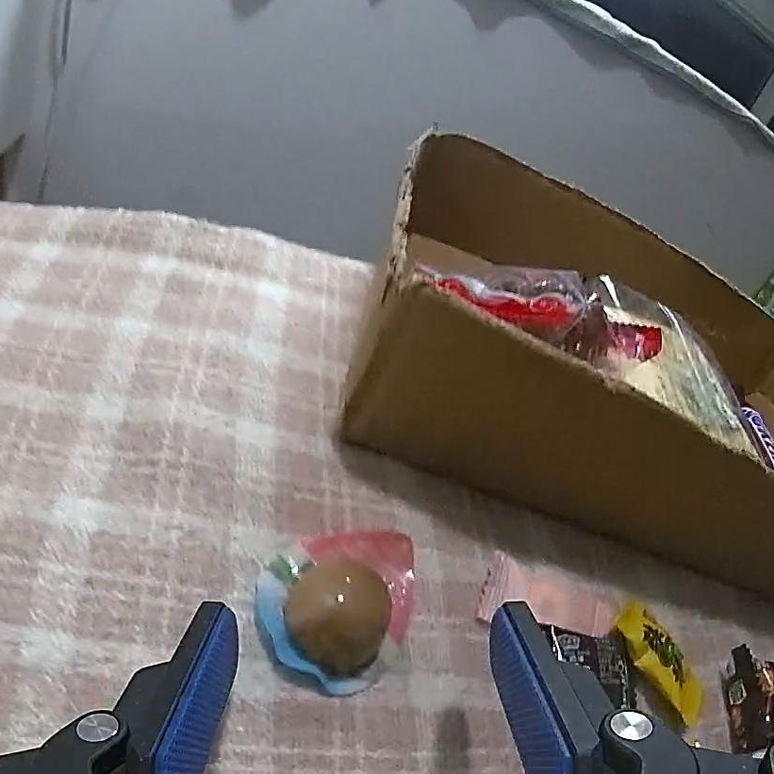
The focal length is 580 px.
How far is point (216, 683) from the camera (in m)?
0.103
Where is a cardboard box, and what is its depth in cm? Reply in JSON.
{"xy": [456, 393], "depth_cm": 16.1}
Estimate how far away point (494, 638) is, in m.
0.116
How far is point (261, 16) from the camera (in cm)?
46.5
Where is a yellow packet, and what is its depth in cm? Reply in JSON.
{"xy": [655, 652], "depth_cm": 16.3}
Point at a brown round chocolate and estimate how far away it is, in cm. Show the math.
Position in the image: (336, 601)
Opposite edges: (308, 658), (368, 568)
Apparent size = √((368 − 308)² + (658 − 568)²) = 108 px
Physical size ≈ 2.6 cm
Distance = focal length × physical size / apparent size = 580 × 2.6 / 108 = 14.0 cm
